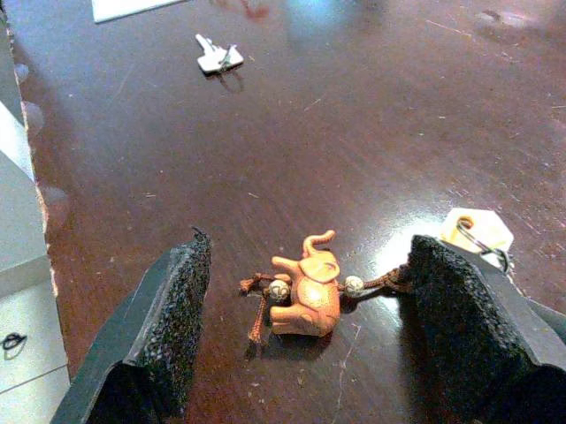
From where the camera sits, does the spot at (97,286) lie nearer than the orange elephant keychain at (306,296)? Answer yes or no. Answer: No
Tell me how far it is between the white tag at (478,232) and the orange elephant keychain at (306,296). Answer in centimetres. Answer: Around 6.3 cm
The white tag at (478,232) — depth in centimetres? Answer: Around 12.0 cm
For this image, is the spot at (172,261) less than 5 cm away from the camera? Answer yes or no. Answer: No
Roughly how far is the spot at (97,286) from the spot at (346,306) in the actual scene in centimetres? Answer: Around 8.9 cm
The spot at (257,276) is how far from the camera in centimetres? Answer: Around 12.2 cm
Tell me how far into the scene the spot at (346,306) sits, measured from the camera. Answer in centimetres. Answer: Around 11.3 cm
